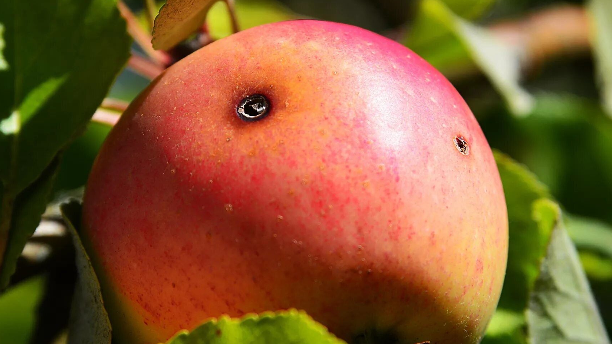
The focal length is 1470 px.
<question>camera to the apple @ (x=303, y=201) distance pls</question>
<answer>24.2 centimetres</answer>
